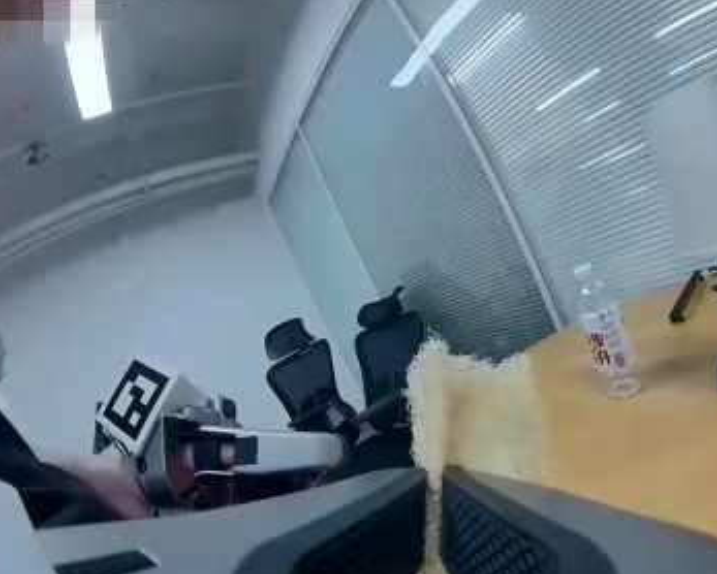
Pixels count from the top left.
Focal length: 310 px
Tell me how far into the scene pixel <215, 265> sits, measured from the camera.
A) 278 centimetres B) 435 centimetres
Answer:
A) 278 centimetres
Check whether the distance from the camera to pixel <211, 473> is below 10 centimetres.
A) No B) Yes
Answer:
A) No
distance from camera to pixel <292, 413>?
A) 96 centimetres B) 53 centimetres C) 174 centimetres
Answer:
C) 174 centimetres
